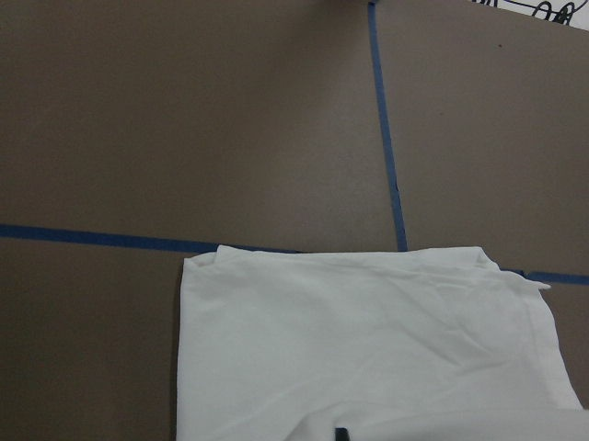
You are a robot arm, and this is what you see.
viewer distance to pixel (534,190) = 47.3cm
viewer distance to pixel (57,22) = 41.4cm
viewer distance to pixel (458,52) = 54.4cm
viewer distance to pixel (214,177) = 38.4cm
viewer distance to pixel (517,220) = 44.9cm
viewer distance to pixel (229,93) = 42.8cm
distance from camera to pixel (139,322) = 31.8cm
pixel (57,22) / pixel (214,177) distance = 22.4cm
